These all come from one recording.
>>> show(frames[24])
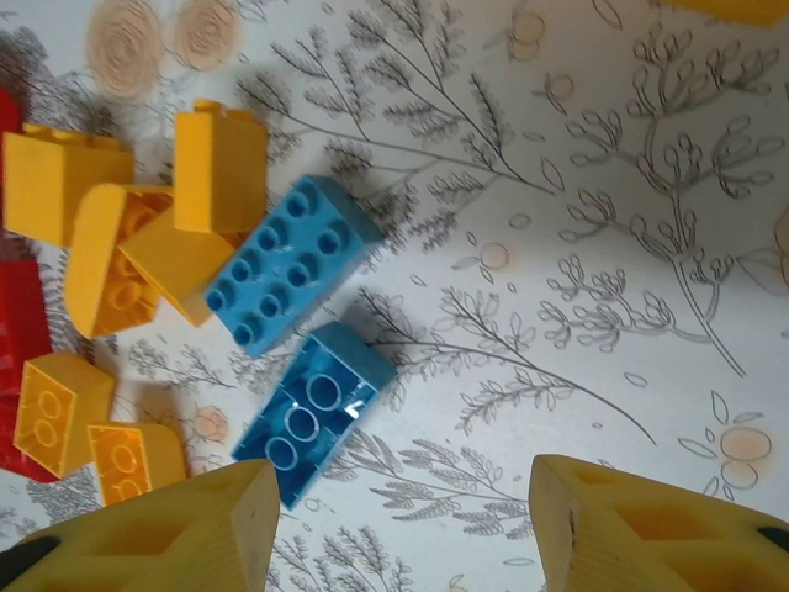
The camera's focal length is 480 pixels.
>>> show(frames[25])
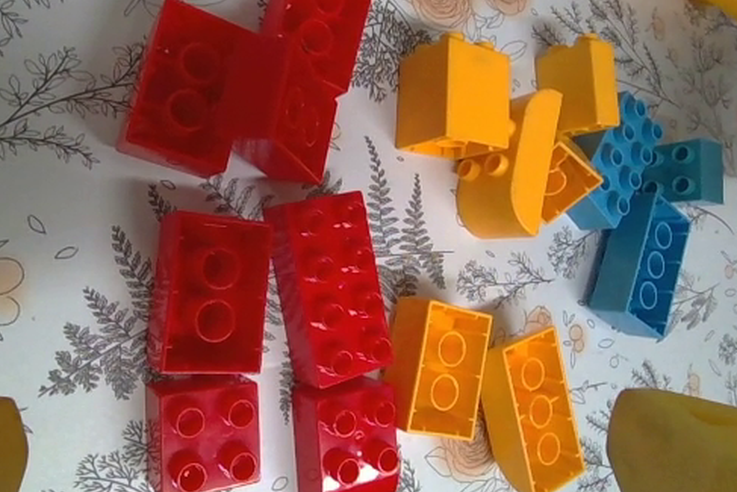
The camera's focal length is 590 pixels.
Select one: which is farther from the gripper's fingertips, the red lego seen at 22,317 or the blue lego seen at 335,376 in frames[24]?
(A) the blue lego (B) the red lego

B

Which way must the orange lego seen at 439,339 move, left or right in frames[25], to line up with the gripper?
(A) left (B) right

A

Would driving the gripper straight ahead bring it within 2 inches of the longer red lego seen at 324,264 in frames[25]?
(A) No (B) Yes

B

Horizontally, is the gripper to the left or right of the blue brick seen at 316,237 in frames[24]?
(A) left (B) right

B

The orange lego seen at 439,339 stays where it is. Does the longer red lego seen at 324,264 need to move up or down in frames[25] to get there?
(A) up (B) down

B

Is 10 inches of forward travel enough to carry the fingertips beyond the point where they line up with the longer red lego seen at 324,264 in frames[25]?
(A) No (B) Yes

B

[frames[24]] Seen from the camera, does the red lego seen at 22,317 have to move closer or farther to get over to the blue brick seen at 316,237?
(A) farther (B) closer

B

